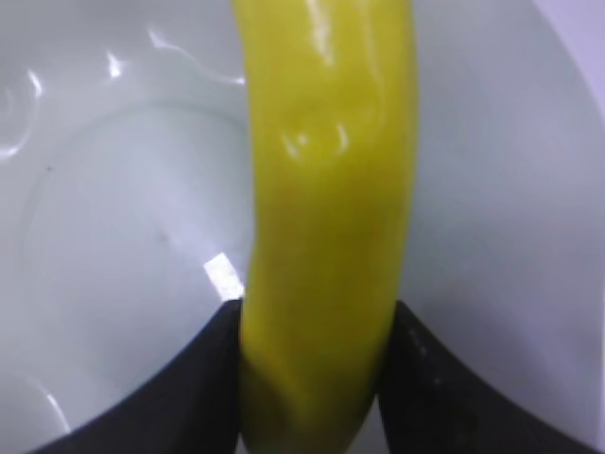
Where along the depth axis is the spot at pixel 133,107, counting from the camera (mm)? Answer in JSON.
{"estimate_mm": 146}
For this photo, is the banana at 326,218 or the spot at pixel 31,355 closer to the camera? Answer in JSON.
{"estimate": "banana at 326,218"}
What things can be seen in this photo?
A yellow banana-like object, a shiny whitish dish and dark gripper fingers
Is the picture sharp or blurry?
Rather blurry
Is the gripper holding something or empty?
Holding something
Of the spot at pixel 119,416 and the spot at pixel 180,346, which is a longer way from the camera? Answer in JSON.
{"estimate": "spot at pixel 180,346"}
